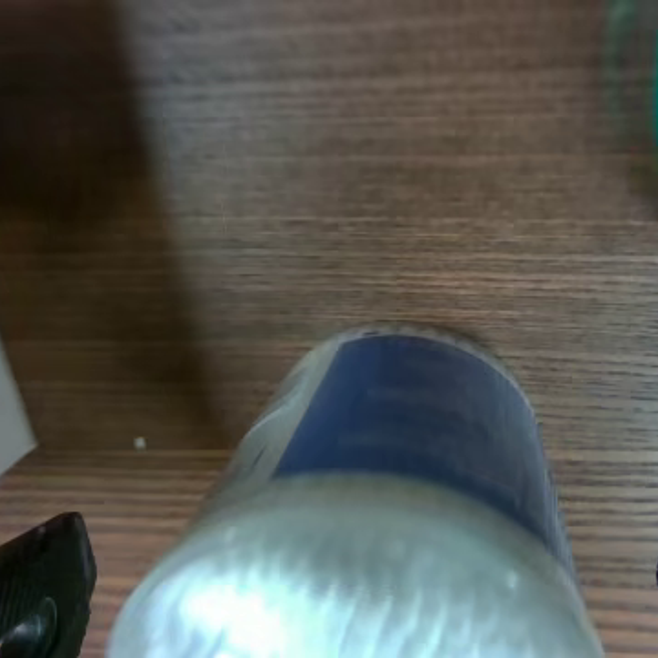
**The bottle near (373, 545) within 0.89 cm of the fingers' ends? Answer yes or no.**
no

